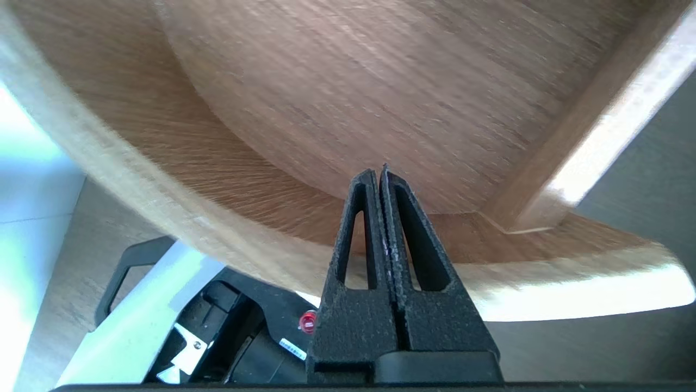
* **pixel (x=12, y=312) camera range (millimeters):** 765
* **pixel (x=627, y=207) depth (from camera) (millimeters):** 573
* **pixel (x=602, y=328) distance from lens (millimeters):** 598
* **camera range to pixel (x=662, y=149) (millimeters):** 554
